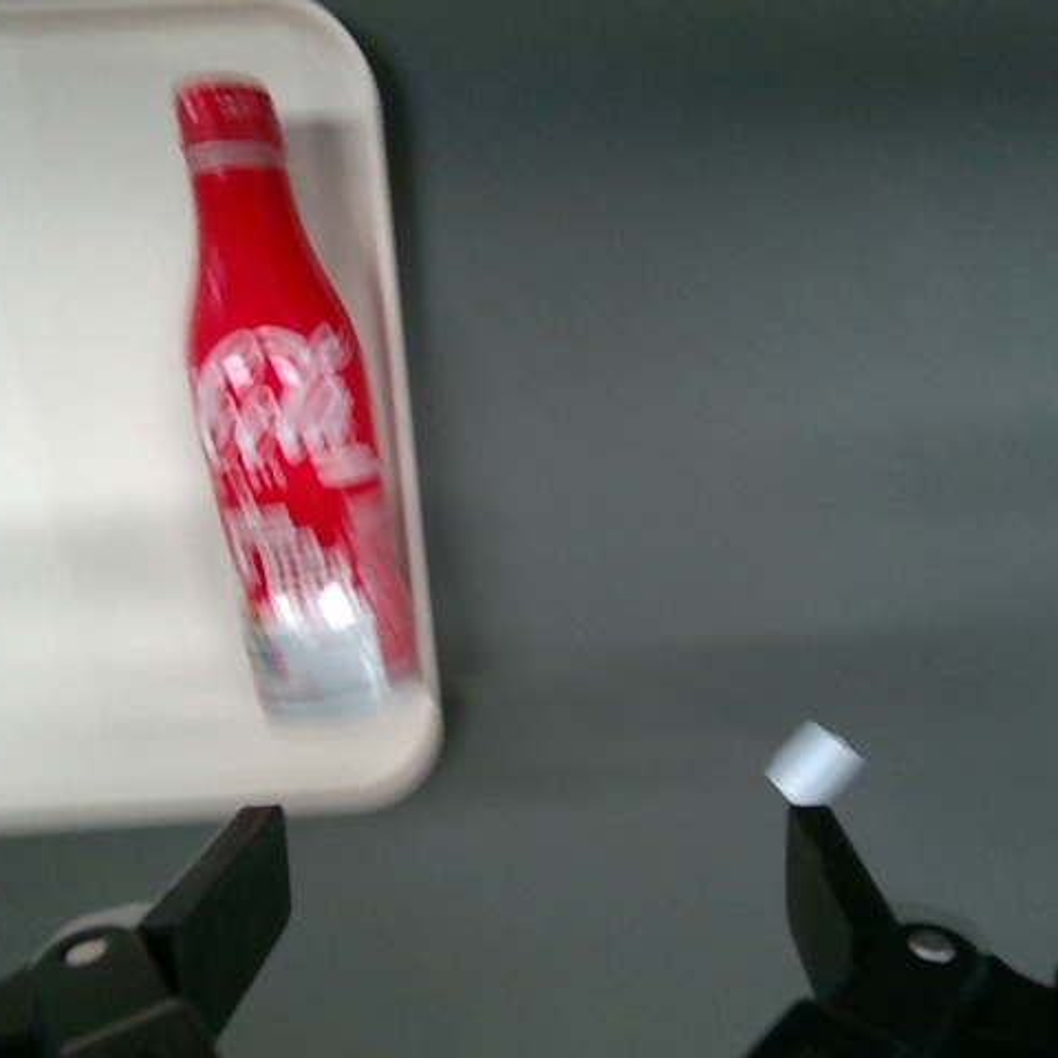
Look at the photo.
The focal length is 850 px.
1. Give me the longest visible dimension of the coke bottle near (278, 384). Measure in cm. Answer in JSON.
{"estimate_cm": 18.9}
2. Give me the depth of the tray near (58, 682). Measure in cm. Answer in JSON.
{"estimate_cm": 29.8}
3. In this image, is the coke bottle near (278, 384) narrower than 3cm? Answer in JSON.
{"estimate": false}
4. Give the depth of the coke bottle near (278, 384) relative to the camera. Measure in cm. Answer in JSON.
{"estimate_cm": 24.3}
